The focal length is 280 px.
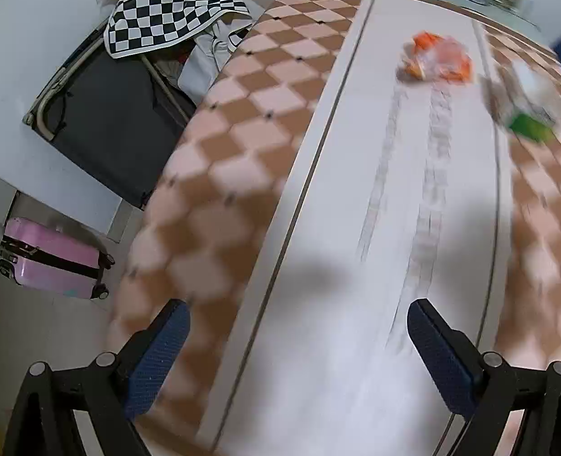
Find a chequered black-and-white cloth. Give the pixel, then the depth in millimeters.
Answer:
(168, 8), 579 millimeters

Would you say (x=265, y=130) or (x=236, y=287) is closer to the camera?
(x=236, y=287)

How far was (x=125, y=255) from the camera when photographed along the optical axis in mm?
1092

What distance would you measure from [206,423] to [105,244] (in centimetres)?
110.5

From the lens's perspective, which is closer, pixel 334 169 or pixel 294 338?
pixel 294 338

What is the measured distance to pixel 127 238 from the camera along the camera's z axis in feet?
3.658

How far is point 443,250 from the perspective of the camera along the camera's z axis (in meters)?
0.247

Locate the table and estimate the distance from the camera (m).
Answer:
(249, 167), 0.312 m

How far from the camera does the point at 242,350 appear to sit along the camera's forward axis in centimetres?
24.8

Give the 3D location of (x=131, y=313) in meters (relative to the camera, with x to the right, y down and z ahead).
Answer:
(-0.173, 0.098, 0.276)

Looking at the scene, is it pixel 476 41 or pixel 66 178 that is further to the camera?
pixel 66 178

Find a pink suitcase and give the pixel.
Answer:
(50, 257)

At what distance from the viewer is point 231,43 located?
691 millimetres

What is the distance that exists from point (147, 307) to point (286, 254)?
0.544ft

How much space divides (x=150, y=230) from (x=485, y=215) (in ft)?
1.270

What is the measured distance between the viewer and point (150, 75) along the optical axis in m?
0.712

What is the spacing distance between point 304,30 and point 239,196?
0.328m

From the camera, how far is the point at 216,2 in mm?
623

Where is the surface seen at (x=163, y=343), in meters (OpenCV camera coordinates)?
(-0.041, 0.040, 0.086)

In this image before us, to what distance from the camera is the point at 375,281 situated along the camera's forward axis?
0.821ft
